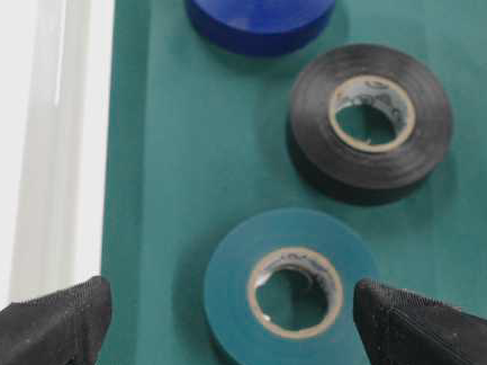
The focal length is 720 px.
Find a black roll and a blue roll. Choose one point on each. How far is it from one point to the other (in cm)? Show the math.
Black roll: at (358, 171), depth ≈ 29.7 cm
Blue roll: at (303, 241), depth ≈ 28.7 cm
Offset across the image ≈ 3.8 cm
Depth offset = 29.7 - 28.7 = 1.0 cm
Straight-line distance = sqrt(offset across the image^2 + depth offset^2) = sqrt(3.8^2 + 1.0^2) = 3.9 cm
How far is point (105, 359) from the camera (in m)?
0.284
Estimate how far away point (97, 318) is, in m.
0.152
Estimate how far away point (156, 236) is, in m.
0.302
